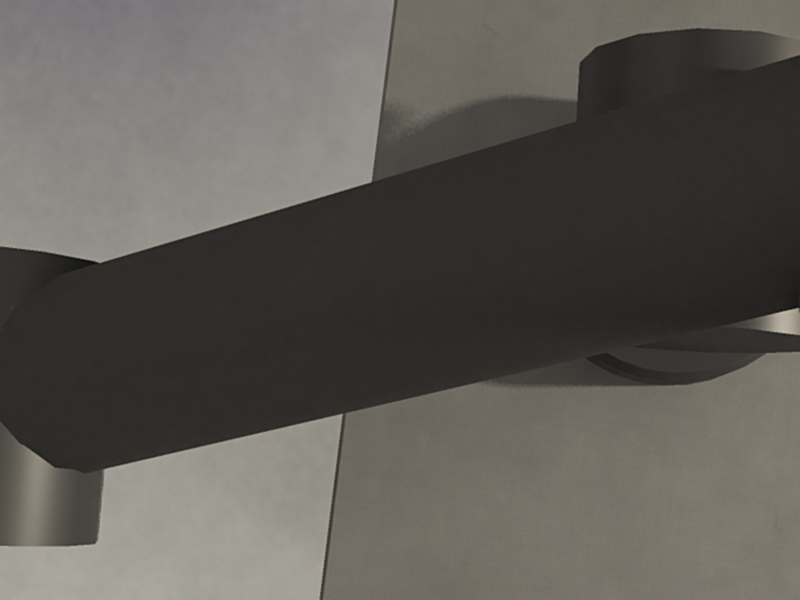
nearer to lens (the point at (596, 51) / the point at (711, 229)):
the point at (711, 229)
3D dist the point at (609, 62) to the point at (71, 528):
27.7 centimeters
farther-by the point at (609, 62) vs the point at (526, 181):
9.3 centimeters
the point at (444, 486) depth estimate:
65.1 centimeters
camera depth of the point at (71, 528):
52.8 centimeters
camera-to-point at (626, 393) distance:
65.1 centimeters
